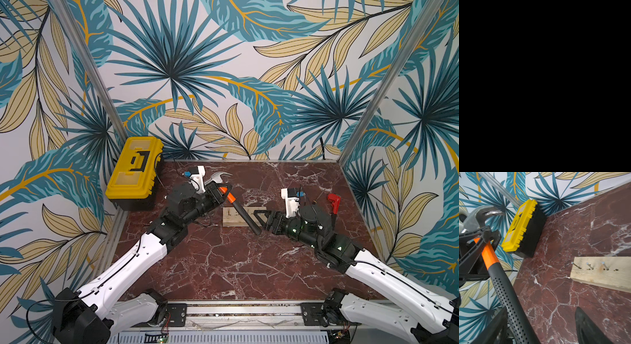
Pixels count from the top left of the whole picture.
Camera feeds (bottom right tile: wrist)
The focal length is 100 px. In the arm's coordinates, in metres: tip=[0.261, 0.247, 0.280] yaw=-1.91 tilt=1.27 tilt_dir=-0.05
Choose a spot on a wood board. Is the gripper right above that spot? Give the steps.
Wood board: pixel (614, 274)
Spot straight below the gripper: (610, 331)
Offset right in the image ~ 0.064 m
Offset up in the image ~ 0.111 m
Image right, in the arm's axes = (cos(yaw), sin(yaw)) = (cos(-1.91), sin(-1.91)) = (-0.333, -0.943)
Image up, in the arm's axes = (-sin(yaw), cos(yaw)) = (0.943, -0.333)
Move = offset right * image right + offset up * image up = 0.064 * (-0.333, -0.943) + 0.111 * (0.943, -0.333) = (0.083, -0.097) m
New position = tip + move = (0.261, 0.247) + (0.083, -0.097) = (0.344, 0.150) m
Length of the move = sqrt(0.083**2 + (-0.097)**2) = 0.128 m
Lined up (within 0.02 m)? 0.128 >= 0.02, so no
